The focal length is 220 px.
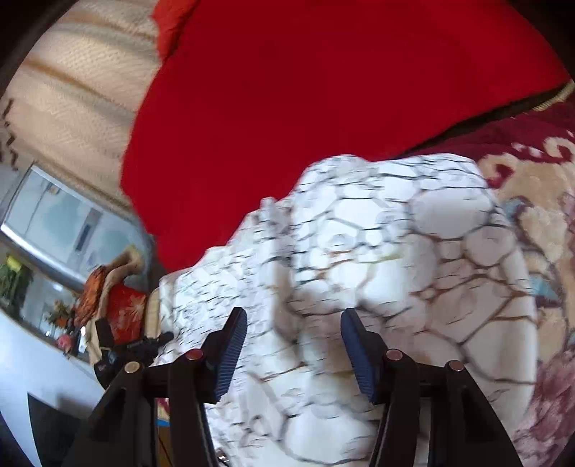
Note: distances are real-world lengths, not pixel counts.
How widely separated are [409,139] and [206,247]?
51.3 cm

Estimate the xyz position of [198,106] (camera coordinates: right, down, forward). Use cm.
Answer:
(-18.9, -29.6, 34.7)

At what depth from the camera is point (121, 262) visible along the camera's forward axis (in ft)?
2.649

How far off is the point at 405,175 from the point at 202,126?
0.405 meters

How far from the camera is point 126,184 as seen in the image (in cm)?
68.1

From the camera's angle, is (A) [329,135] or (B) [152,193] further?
(B) [152,193]

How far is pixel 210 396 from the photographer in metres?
0.065

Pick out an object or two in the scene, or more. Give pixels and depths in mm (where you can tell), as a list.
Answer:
- glass window pane (58, 223)
- red cloth (306, 89): 250 mm
- cream woven curtain (79, 79)
- floral blanket (539, 215)

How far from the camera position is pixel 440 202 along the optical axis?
0.117 m

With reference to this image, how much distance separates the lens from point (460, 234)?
10.1cm

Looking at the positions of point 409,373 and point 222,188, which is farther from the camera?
point 222,188

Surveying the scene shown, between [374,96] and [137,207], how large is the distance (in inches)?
34.41

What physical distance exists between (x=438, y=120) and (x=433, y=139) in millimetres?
27

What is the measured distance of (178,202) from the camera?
0.534 m

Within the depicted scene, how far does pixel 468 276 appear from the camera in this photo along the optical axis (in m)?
0.088

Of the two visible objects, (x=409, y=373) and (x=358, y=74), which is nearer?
(x=409, y=373)

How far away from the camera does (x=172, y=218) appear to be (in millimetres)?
592

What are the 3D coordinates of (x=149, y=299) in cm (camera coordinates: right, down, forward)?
(-61.6, 20.3, 79.9)
